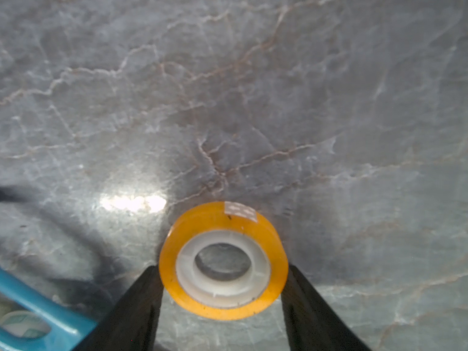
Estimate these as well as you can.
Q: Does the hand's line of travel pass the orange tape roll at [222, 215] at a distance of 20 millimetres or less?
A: no
